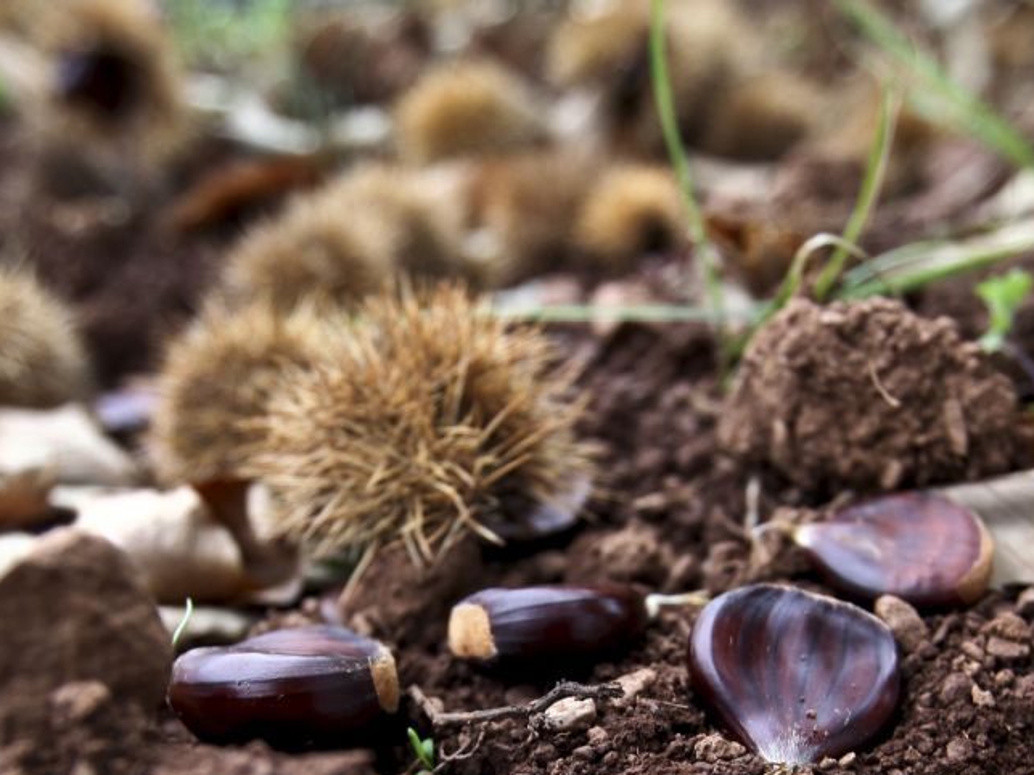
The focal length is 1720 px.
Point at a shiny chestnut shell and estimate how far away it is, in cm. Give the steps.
Pixel: (285, 687)
Endpoints: (168, 693), (396, 680)
Size in the image = √((396 - 168)² + (693 - 680)²) = 228 px
True size ≈ 2.9 cm
Distance from the camera = focal length × true size / size in the image = 1720 × 2.9 / 228 = 21.9 cm
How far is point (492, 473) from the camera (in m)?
0.258
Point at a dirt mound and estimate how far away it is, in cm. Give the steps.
Pixel: (869, 402)
Endpoints: (735, 389), (1015, 415)
Size in the image = √((1015 - 735)² + (415 - 389)²) = 281 px
True size ≈ 4.2 cm
Distance from the camera = focal length × true size / size in the image = 1720 × 4.2 / 281 = 25.7 cm
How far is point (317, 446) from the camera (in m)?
0.256
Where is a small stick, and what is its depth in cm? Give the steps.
Pixel: (521, 708)
Endpoints: (430, 717), (623, 687)
Size in the image = √((623 - 430)² + (717 - 687)²) = 195 px
True size ≈ 2.6 cm
Distance from the camera = focal length × true size / size in the image = 1720 × 2.6 / 195 = 22.9 cm
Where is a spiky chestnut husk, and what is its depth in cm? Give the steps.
Pixel: (420, 430)
Endpoints: (258, 478), (573, 377)
Size in the image = √((573 - 258)² + (478 - 377)²) = 331 px
True size ≈ 4.9 cm
Distance from the camera = focal length × true size / size in the image = 1720 × 4.9 / 331 = 25.5 cm
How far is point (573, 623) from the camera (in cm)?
23.6
